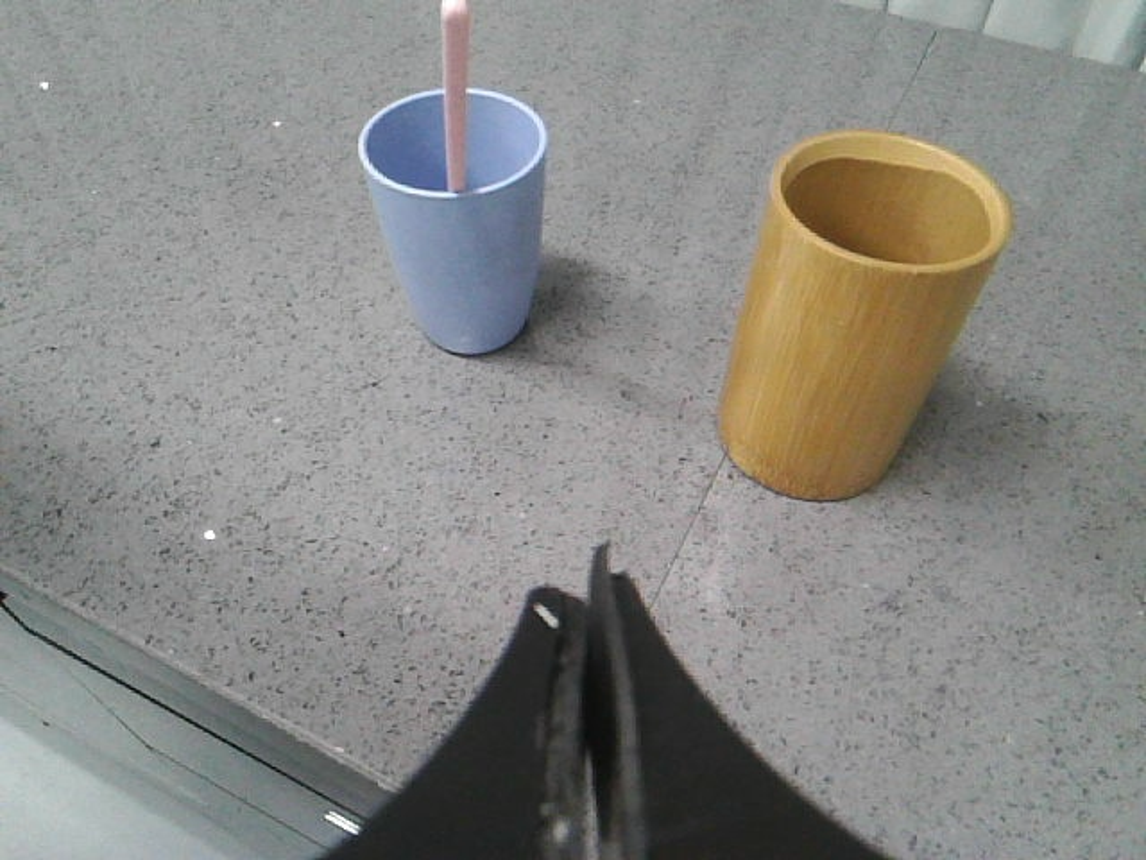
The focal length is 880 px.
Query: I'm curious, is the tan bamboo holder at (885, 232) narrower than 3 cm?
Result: No.
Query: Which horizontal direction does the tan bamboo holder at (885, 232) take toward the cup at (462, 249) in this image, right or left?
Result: Left.
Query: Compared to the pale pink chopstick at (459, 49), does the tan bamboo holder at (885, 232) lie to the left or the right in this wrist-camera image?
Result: Right.
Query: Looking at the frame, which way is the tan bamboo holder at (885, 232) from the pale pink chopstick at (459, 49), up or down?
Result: Down.
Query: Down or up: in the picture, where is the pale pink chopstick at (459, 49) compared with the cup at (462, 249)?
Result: Up.
